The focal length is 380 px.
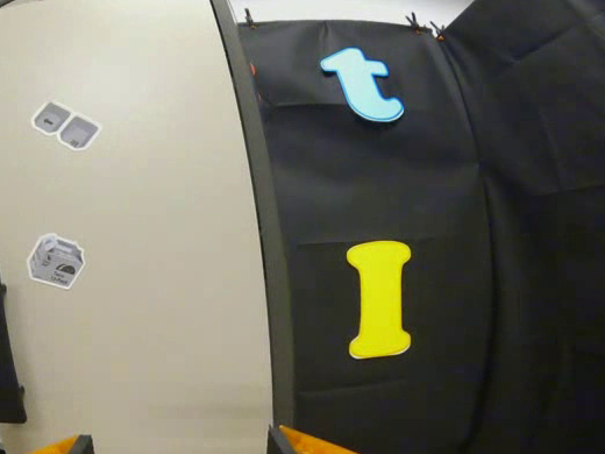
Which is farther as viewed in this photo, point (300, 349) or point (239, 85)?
point (300, 349)

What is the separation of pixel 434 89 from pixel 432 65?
0.10 metres

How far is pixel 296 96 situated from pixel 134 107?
0.73 m

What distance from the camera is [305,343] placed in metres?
0.89

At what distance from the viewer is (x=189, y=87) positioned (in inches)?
13.13

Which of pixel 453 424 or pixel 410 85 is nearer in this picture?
pixel 453 424

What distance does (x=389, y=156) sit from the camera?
3.136 feet

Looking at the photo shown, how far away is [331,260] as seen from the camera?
0.91 meters

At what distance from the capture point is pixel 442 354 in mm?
893

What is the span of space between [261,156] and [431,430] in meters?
0.96

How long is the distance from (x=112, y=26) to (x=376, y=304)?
0.84 m

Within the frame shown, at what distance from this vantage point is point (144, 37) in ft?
1.08

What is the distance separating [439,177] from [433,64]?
0.42 meters

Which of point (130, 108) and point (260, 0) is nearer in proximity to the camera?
point (130, 108)

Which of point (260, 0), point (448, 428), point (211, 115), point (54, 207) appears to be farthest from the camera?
point (260, 0)

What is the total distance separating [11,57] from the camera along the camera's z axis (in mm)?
289

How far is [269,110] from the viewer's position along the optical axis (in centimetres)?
96.6

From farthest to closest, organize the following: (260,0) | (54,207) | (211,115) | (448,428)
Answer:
1. (260,0)
2. (448,428)
3. (211,115)
4. (54,207)

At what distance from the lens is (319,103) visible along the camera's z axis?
974 millimetres

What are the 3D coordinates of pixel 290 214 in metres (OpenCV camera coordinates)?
(-0.029, -0.034, 0.925)

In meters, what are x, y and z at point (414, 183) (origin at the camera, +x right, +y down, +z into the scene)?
(0.301, -0.131, 0.947)

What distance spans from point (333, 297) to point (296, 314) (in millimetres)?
104

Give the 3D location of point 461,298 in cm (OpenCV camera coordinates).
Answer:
(43.3, 18.9, 91.1)
